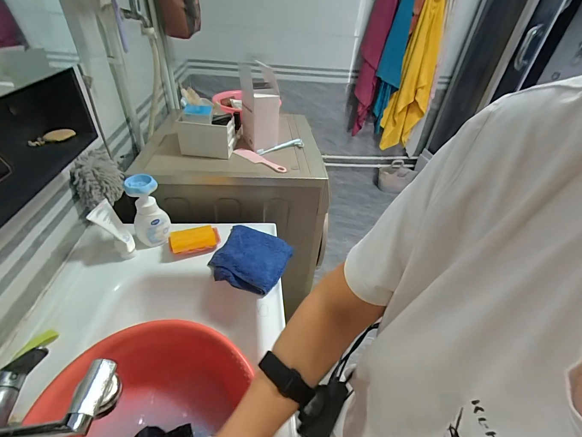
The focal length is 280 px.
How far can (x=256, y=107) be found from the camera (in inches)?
34.98

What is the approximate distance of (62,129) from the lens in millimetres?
558

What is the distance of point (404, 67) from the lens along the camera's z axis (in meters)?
2.013

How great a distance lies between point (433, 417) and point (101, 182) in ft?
2.580

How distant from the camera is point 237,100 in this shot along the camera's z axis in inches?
44.59

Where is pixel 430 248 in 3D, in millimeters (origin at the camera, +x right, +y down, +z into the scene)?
(119, 26, 237)

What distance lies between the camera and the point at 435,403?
230 millimetres

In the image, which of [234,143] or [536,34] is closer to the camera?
[234,143]

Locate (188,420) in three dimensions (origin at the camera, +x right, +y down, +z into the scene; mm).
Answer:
(-191, 377, 519)

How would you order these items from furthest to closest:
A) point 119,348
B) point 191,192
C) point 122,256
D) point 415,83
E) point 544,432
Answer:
point 415,83 → point 191,192 → point 122,256 → point 119,348 → point 544,432

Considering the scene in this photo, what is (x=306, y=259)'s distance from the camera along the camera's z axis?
1180 mm

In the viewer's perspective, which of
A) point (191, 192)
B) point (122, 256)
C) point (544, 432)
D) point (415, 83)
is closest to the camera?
point (544, 432)

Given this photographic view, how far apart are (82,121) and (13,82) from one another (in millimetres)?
404

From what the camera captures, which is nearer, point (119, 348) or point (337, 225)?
point (119, 348)

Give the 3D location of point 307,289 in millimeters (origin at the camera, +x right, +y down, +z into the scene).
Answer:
(75, 323, 1262)

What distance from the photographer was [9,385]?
0.408 meters

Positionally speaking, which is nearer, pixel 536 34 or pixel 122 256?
pixel 122 256

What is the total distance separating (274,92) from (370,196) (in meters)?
1.803

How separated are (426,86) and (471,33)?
482 mm

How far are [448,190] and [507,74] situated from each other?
215.3 centimetres

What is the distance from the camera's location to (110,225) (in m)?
0.646

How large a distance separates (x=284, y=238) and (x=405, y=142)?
1.867m

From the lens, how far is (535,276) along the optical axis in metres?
0.171
